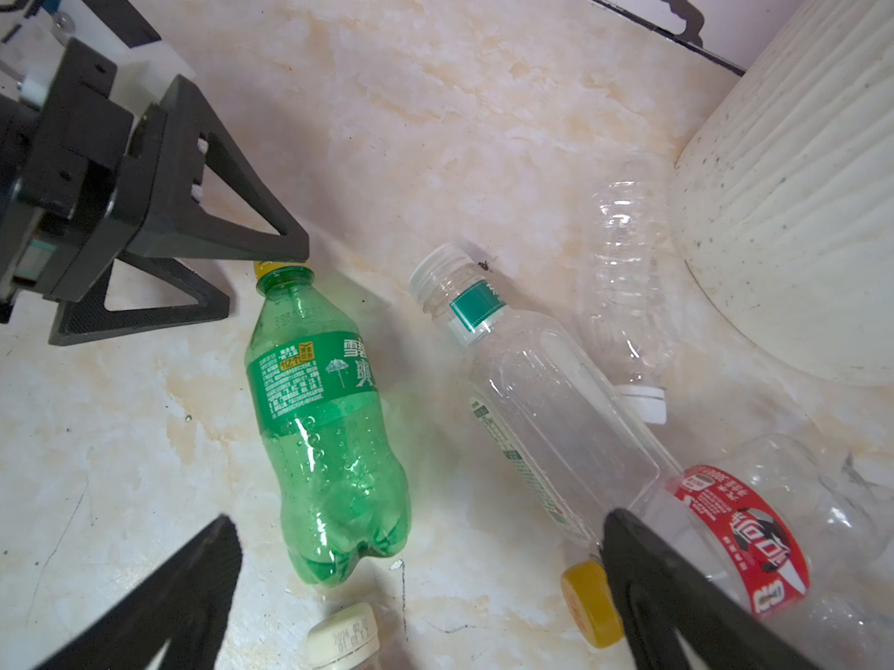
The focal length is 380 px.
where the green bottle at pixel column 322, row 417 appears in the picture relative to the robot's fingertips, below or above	Above.
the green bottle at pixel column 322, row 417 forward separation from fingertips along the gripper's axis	70 mm.
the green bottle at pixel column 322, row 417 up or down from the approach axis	Down.
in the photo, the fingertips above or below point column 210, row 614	Above.
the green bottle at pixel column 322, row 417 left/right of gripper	Left.
